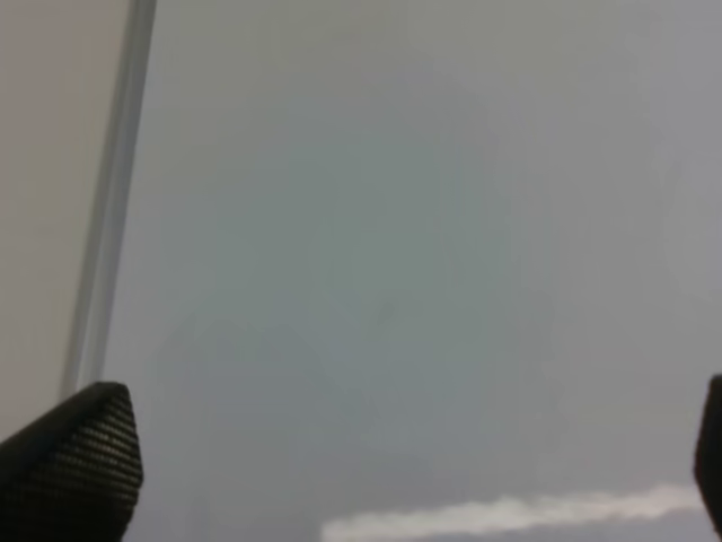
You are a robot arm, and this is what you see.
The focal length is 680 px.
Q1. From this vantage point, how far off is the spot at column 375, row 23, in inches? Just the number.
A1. 19.9

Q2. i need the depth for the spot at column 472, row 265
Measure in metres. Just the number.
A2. 0.425

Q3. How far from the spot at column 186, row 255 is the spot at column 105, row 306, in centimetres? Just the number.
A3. 5.7

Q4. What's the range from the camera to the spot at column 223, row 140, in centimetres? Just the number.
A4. 46.9

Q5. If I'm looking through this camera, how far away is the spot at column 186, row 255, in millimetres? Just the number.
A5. 435

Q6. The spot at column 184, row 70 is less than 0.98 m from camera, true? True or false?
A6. True

